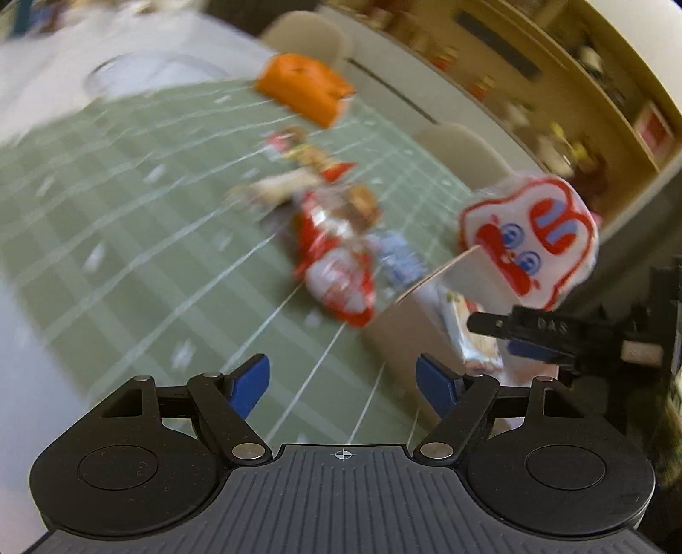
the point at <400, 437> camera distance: 23.5 centimeters
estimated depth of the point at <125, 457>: 5.0 centimeters
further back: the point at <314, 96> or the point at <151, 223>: the point at <314, 96>
